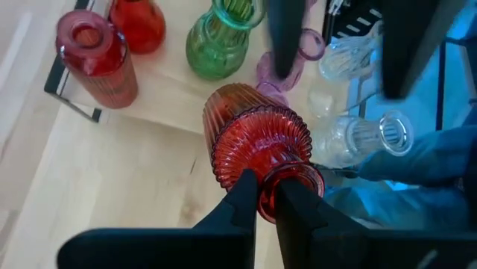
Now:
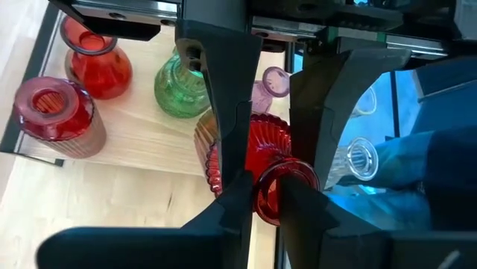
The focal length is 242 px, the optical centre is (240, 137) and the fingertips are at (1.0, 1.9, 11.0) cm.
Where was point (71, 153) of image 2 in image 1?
[105, 100]
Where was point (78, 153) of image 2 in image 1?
[110, 100]
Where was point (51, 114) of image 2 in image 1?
[87, 48]
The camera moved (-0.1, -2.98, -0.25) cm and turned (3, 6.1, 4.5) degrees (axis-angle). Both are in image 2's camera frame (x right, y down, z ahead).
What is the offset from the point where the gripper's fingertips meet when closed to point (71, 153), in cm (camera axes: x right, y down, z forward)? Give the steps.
Same point in image 1: (105, 100)
Lens distortion: small
With the camera's turn undone = (105, 100) rotated by (-3, -6.1, -4.5) degrees = (68, 123)
Shift in y = 123 - 153 = -30 px
Pixels from centre = 123 - 137 = -14 px
Depth = (focal length * move down - pixels from centre * move ahead) / shift = (242 * (-2.98) - (-14) * (-0.25)) / (-30) = (-721.16 - 3.5) / (-30) = -724.66 / (-30) = 24.2 cm
Right of the camera ~ -17.1 cm
Down from the camera ~ 1.7 cm
Offset = (right, down, depth) - fingertips = (-17.1, 1.7, 24.2) - (1.0, 1.9, 11.0) = (-18.1, -0.2, 13.2) cm
Is that point where the fingertips would close? no
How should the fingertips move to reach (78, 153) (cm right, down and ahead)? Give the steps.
Same point in image 1: (110, 100)
Lens distortion: small
With the camera's turn undone = (110, 100) rotated by (-3, -6.1, -4.5) degrees = (73, 123)
Shift in y = 123 - 153 = -30 px
Pixels from centre = 123 - 137 = -14 px
Depth = (focal length * move down - pixels from centre * move ahead) / shift = (242 * (-2.98) - (-14) * (-0.25)) / (-30) = (-721.16 - 3.5) / (-30) = -724.66 / (-30) = 24.2 cm
Right of the camera ~ -16.4 cm
Down from the camera ~ 1.7 cm
Offset = (right, down, depth) - fingertips = (-16.4, 1.7, 24.2) - (1.0, 1.9, 11.0) = (-17.4, -0.2, 13.2) cm
Is that point where the fingertips would close? no
